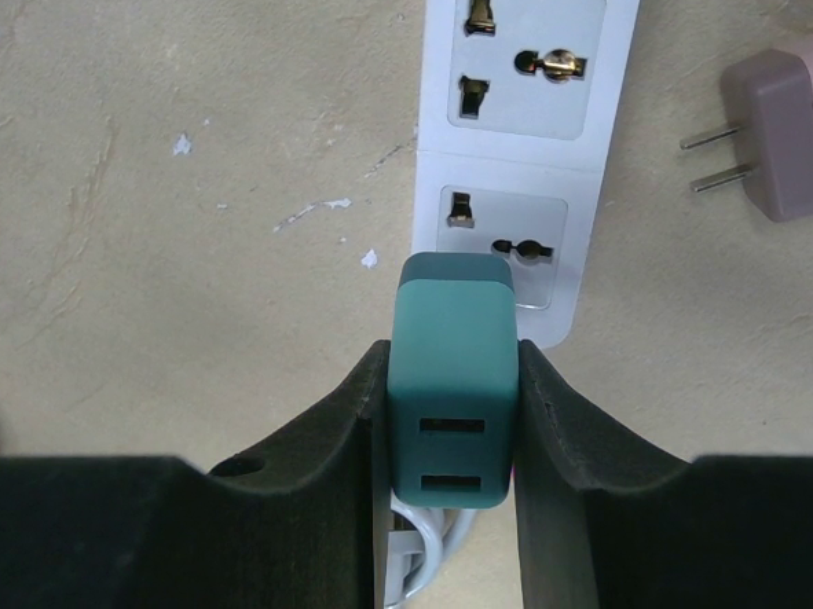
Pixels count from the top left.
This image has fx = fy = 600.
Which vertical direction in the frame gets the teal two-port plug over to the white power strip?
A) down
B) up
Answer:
B)
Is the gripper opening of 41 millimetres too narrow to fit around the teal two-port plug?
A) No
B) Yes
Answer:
A)
